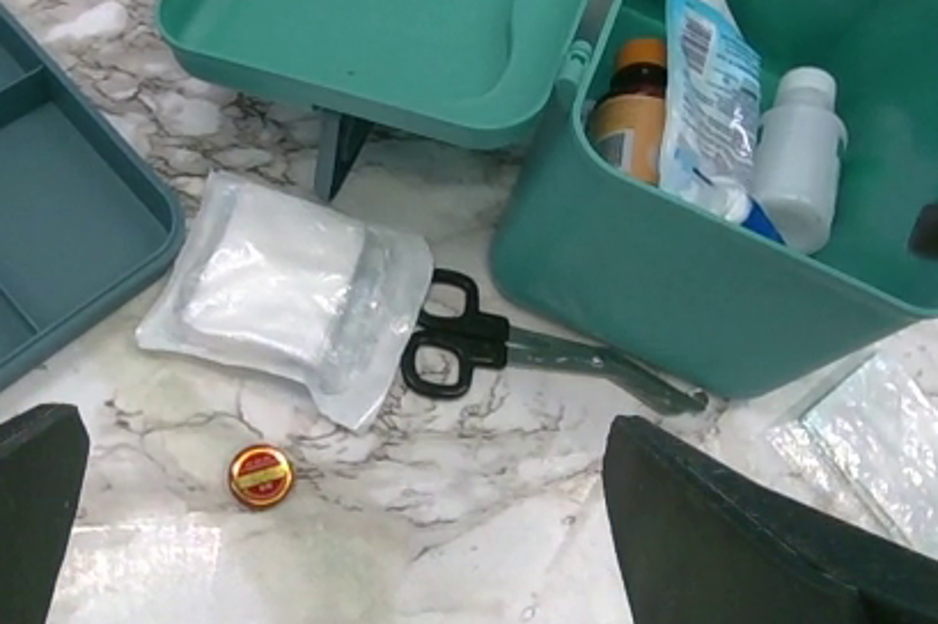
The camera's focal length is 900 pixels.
**Held up as a printed transparency and seen from its printed side, which side of the brown bottle at (629, 118) would the cap at (262, 476) be on, left or right?**
left

**Turning the picture 90 degrees anticlockwise into portrait, which half would hold the brown bottle at (629, 118), the top or bottom?**
top

